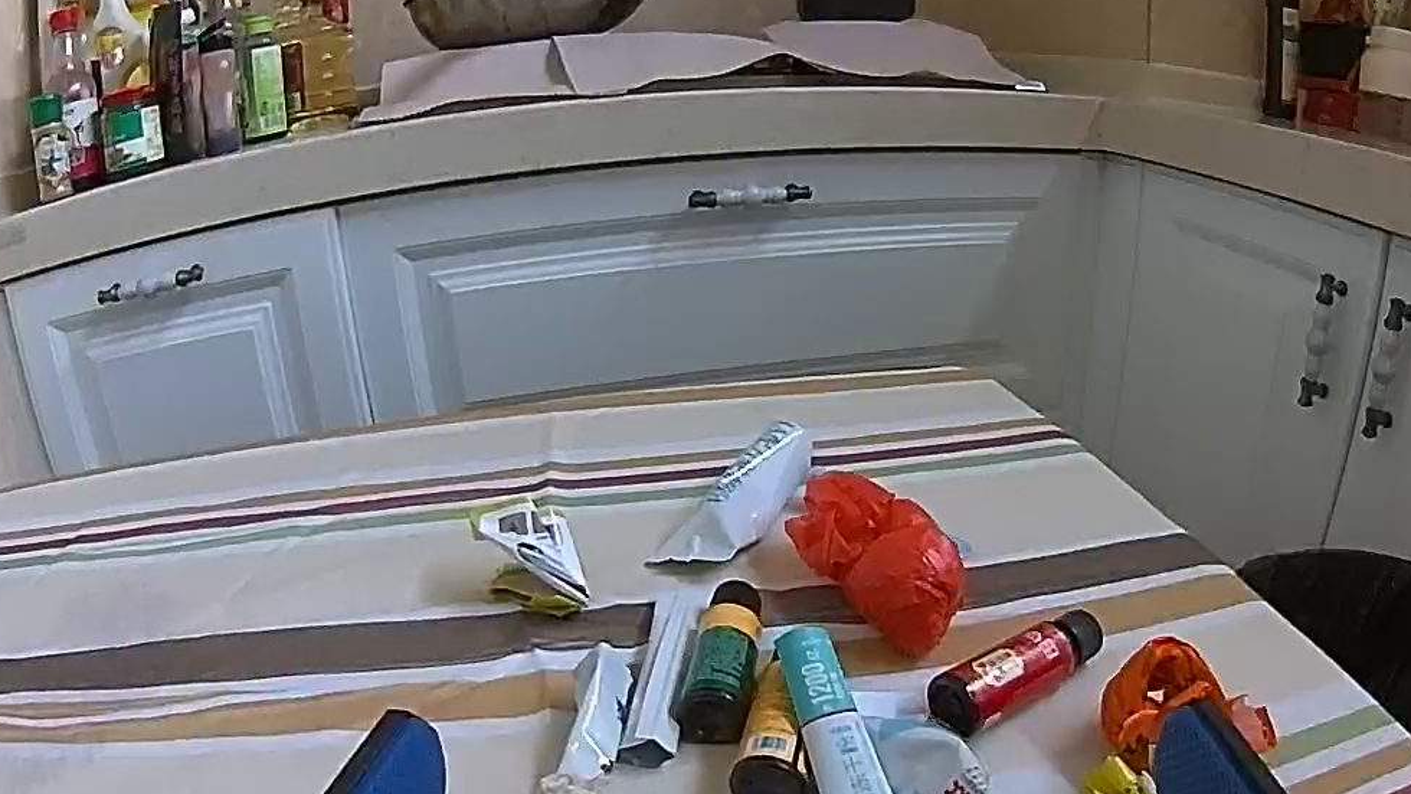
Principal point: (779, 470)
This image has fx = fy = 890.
Query: What is the 3D position of the red-labelled bottle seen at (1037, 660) relative to the camera, given as x, y, z in cm with axes x right, y down, z forward?
Result: (8.1, 6.4, 28.7)
